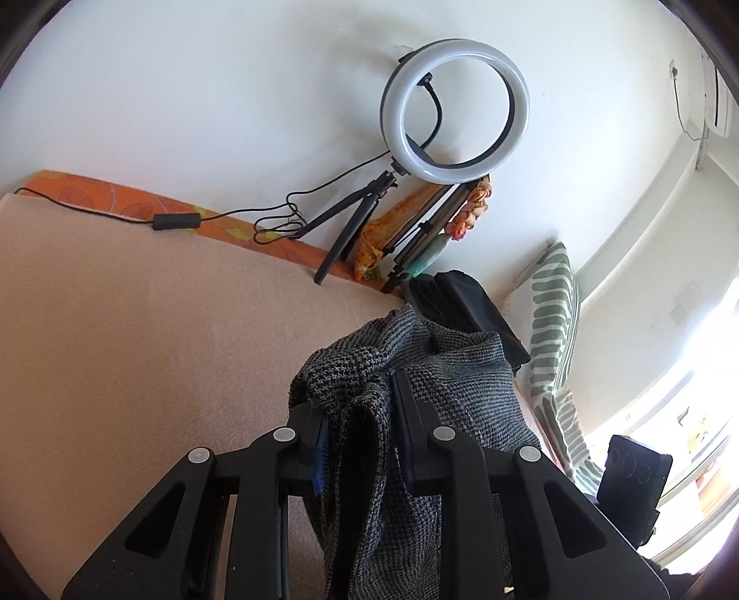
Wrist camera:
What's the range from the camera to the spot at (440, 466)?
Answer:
roughly 68mm
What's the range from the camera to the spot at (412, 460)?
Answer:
roughly 70mm
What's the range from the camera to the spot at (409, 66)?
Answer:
roughly 234mm
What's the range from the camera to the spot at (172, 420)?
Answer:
roughly 159mm
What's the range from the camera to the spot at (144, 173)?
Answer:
roughly 269mm
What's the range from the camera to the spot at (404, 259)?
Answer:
roughly 492mm
